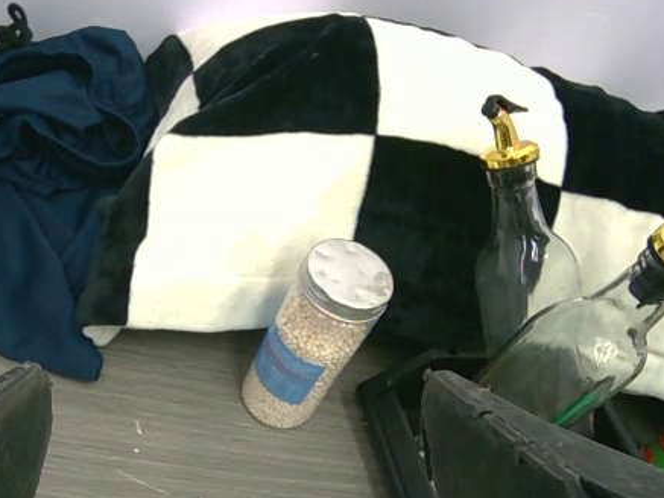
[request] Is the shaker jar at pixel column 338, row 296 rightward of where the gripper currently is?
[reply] yes
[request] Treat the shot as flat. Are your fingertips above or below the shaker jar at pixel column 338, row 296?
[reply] below
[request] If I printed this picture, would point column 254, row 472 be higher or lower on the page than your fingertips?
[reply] lower
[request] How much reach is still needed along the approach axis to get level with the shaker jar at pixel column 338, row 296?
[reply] 0.167 meters
